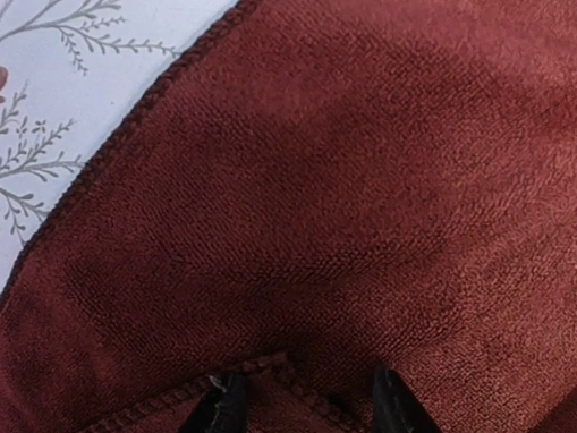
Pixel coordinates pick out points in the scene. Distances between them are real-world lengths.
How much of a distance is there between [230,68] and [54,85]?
0.187ft

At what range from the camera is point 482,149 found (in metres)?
0.088

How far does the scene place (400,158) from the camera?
0.295 ft

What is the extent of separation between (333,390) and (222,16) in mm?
104

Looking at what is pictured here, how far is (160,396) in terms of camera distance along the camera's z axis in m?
0.103

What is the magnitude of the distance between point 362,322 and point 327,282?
0.047ft

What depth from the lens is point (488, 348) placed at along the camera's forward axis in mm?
93

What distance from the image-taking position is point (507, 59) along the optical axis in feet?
0.264

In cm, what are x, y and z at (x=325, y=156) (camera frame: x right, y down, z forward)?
(0.9, -1.4, 9.1)

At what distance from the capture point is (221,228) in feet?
0.315

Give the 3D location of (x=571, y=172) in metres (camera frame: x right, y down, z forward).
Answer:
(0.077, -0.011, 0.085)

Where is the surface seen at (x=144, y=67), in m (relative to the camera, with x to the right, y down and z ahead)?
(-0.040, -0.040, 0.095)

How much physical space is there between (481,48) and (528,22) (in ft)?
0.071

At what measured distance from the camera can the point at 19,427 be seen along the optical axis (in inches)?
4.54

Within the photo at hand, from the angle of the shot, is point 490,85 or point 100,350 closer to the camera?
point 490,85

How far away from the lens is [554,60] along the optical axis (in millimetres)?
79

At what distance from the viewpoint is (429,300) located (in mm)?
93

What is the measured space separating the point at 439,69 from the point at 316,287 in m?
0.062

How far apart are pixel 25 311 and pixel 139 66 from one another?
8.8 centimetres
